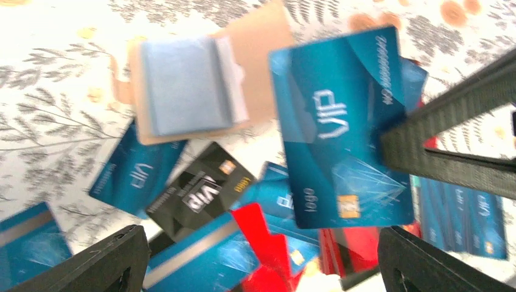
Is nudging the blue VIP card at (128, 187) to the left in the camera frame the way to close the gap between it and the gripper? no
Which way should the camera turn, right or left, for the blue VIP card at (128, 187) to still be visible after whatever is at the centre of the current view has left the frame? left
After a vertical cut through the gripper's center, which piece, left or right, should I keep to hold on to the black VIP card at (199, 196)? left
